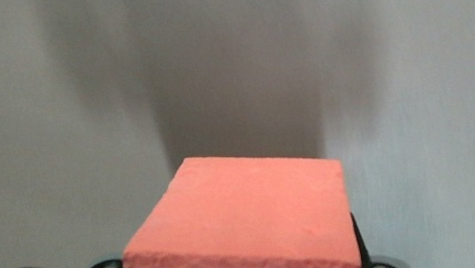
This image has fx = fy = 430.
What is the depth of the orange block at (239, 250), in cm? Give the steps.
True size ~ 5.9 cm
Endpoints: (125, 250), (358, 250)
Size in the image = 358 - 125 = 233 px
Distance = focal length * true size / size in the image = 430 * 5.9 / 233 = 10.9 cm
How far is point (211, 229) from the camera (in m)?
0.114
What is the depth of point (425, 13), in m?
0.177
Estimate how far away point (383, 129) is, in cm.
18.8
